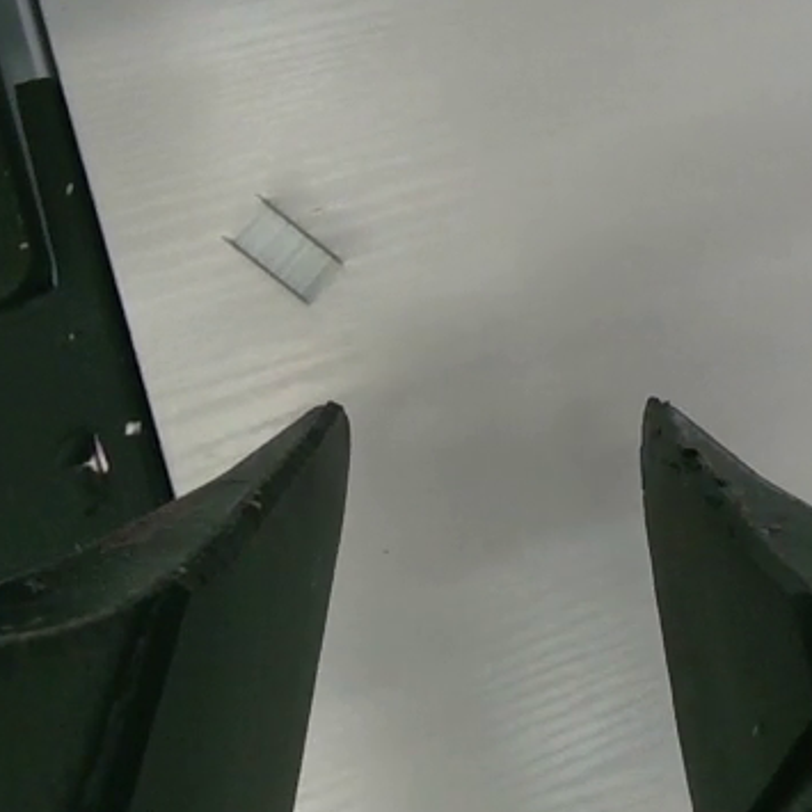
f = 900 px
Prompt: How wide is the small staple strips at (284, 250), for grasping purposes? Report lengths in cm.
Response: ~1.3 centimetres.

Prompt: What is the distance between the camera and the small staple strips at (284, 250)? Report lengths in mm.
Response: ~208 millimetres.

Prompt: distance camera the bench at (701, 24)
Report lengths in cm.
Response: ~22.1 centimetres.

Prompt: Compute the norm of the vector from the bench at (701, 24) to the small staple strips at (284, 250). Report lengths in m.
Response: ~0.115 metres.

